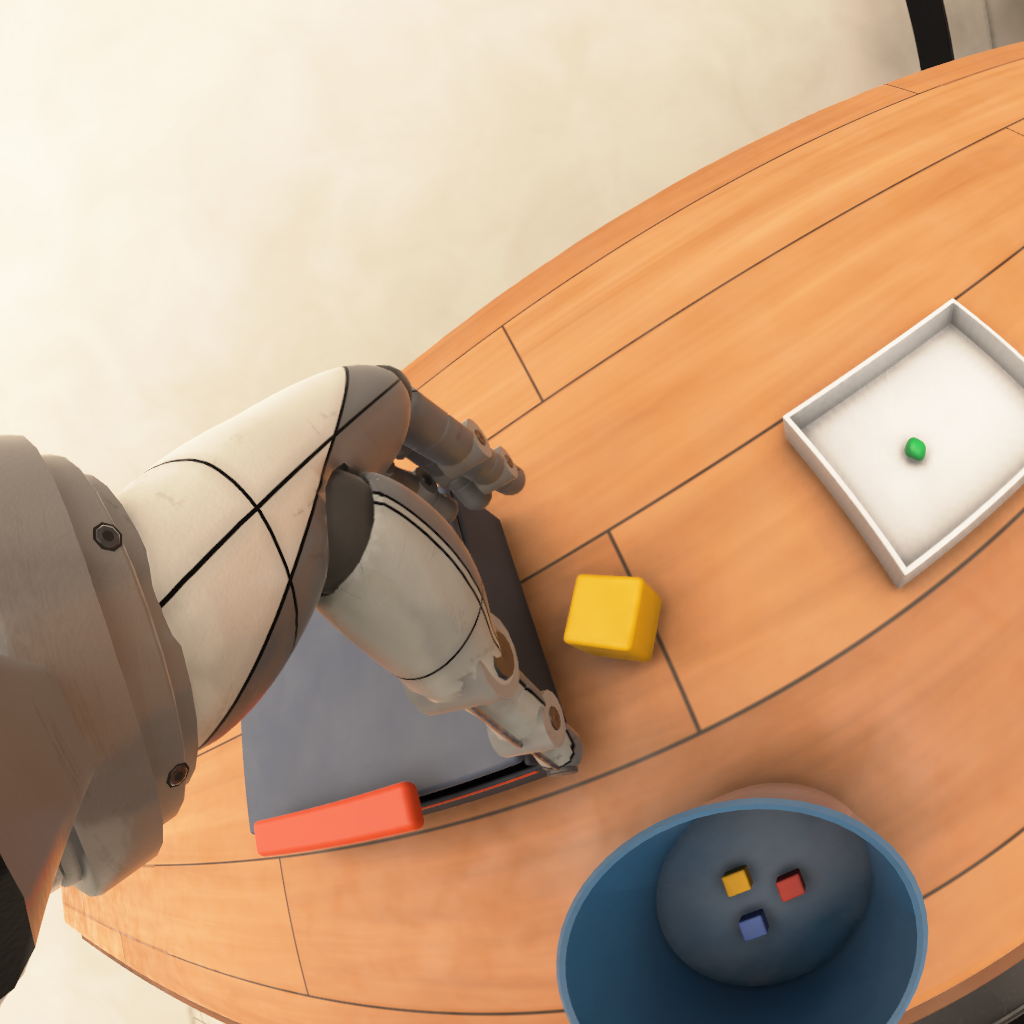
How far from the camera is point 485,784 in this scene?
20.6cm

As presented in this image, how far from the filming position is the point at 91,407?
55.02 inches

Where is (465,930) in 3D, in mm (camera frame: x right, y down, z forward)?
(-25, 229, 198)

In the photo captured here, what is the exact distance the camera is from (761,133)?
50.39 inches

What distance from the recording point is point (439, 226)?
138.6 centimetres

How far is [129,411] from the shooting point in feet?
4.869

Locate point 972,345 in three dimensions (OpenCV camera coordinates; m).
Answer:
(0.258, -0.093, 0.175)

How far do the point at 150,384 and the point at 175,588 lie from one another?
198.0cm

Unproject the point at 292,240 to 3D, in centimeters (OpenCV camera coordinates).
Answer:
(-69.3, -85.8, 127.2)

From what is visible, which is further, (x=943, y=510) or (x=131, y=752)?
(x=943, y=510)

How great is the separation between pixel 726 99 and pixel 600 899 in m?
2.028

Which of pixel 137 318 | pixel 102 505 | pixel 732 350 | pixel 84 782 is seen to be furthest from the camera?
pixel 137 318

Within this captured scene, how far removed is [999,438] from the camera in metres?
0.154

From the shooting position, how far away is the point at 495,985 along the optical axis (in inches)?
6.79

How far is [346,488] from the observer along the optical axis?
84 millimetres

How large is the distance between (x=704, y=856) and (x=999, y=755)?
13.6 cm

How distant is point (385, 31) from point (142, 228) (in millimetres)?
940

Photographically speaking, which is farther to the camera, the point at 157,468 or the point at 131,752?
the point at 157,468

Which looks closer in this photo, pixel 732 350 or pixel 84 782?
pixel 84 782

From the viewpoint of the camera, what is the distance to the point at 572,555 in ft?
0.897

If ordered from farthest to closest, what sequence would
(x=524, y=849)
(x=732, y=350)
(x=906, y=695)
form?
(x=732, y=350) > (x=524, y=849) > (x=906, y=695)

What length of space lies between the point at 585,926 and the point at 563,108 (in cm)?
173.8

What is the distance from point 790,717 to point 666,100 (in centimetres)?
180.9
